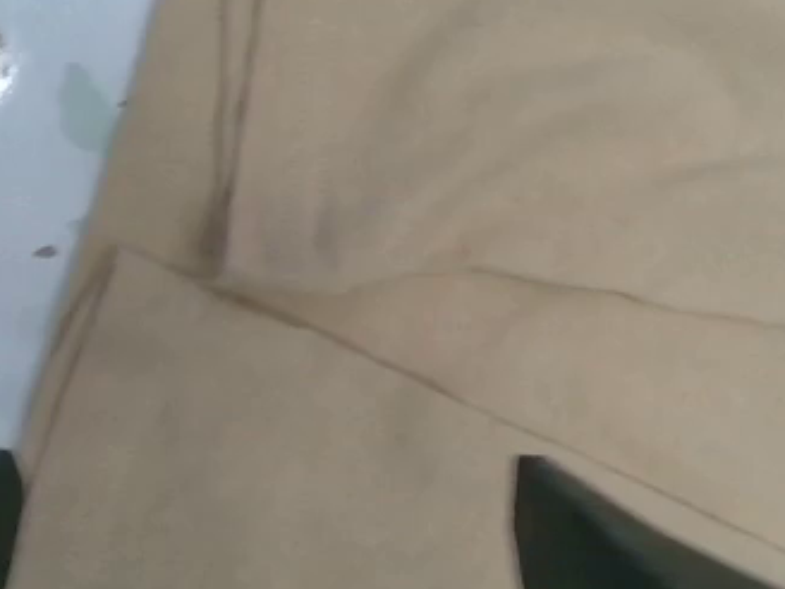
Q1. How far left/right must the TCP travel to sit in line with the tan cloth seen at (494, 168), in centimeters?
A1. 5.8 centimeters to the right.

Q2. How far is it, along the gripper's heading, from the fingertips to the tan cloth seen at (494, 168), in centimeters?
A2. 11.9 centimeters from the fingertips.

